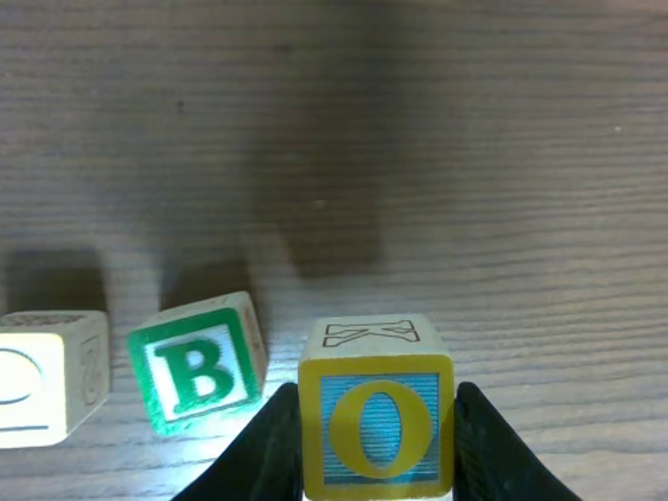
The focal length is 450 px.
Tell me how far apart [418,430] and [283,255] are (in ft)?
0.285

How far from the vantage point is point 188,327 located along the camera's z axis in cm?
12.3

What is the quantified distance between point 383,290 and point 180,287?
68mm

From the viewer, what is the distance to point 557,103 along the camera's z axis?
0.159 meters

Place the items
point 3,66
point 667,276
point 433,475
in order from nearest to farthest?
point 433,475, point 3,66, point 667,276

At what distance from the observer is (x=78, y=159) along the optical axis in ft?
0.485

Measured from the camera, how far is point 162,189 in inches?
5.91

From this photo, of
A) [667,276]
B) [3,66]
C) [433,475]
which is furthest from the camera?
[667,276]

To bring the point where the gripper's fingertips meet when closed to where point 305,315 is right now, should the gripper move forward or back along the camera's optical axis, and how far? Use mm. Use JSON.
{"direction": "forward", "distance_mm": 61}

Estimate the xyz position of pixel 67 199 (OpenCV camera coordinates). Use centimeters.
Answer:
(-8.3, -1.6, 14.8)

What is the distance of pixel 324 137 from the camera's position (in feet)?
0.503

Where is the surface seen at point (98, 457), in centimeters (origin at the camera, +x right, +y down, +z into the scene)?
(-7.7, 6.8, 15.4)

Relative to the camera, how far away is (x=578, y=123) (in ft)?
0.525

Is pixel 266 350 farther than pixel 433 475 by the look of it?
Yes

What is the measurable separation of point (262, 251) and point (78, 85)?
7.6 centimetres

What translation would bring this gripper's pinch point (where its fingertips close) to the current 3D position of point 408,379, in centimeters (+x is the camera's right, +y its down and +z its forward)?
(0.7, -1.1, -1.5)

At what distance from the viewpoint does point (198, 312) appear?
0.125m

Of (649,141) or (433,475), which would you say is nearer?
(433,475)

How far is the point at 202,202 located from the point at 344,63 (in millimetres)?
66

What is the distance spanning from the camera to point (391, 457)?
3.14 inches

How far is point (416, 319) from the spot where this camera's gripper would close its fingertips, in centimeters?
2.4

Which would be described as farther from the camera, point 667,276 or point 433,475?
point 667,276

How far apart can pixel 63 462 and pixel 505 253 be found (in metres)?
0.165

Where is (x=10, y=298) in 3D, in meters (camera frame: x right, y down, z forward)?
(-0.101, 0.015, 0.149)

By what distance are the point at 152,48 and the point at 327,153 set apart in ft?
0.210

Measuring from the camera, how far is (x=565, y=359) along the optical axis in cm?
16.5

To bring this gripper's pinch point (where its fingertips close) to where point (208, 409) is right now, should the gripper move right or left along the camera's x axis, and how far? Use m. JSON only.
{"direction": "left", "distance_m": 0.040}
